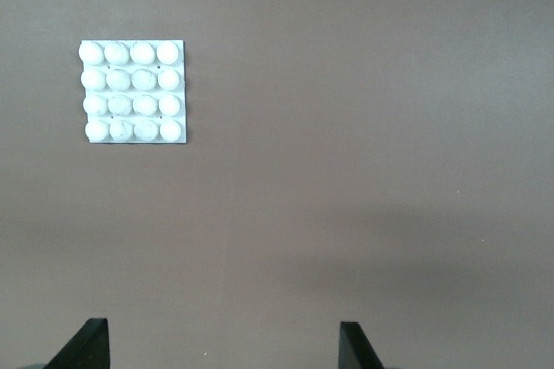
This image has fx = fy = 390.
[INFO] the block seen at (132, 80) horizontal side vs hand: Left.
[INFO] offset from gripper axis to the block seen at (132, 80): Left 13.7cm; up 15.5cm.
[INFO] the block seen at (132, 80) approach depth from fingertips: 34.8cm.
